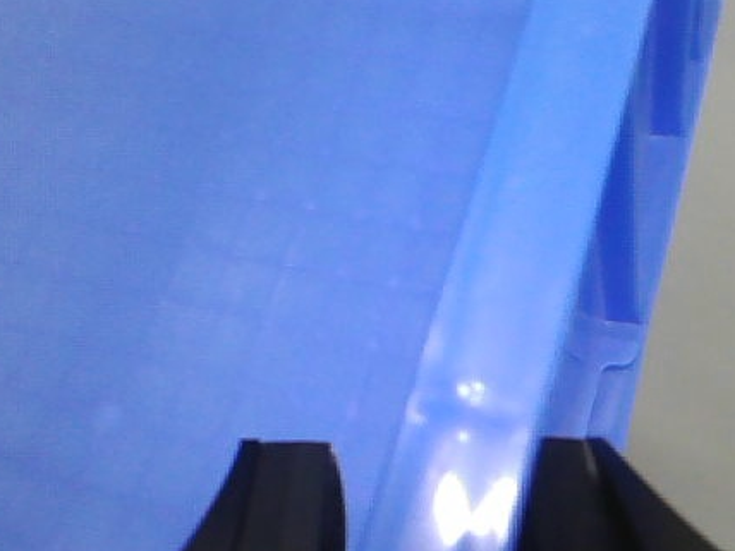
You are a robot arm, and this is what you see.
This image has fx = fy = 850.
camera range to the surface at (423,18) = 31.8 cm.
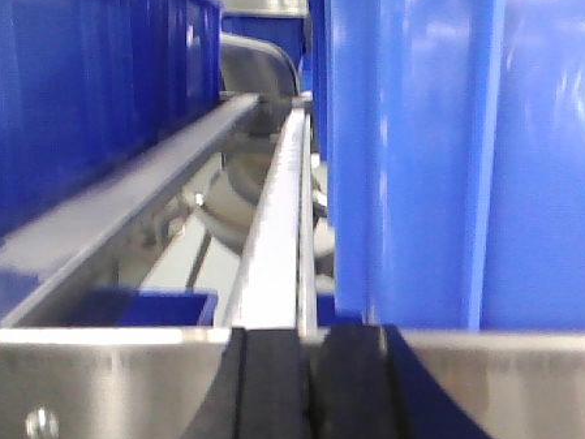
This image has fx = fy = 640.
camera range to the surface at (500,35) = 16.3 cm.
